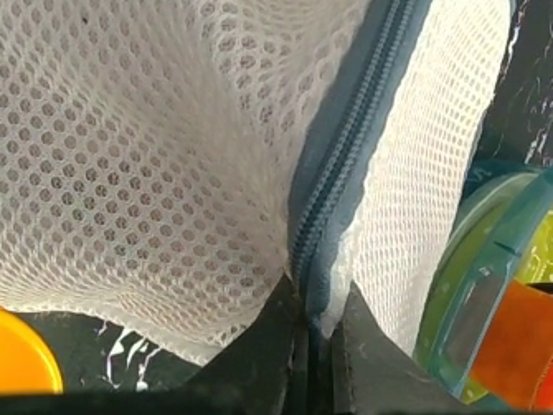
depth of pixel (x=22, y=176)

about 15.0 centimetres

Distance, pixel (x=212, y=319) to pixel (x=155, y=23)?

about 6.8 centimetres

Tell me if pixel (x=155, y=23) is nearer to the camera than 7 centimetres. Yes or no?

no

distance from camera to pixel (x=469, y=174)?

about 46.1 centimetres

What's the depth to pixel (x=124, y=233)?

about 15.0 centimetres

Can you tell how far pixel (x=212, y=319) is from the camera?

about 15.3 centimetres

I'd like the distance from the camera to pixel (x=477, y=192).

about 46.2 centimetres

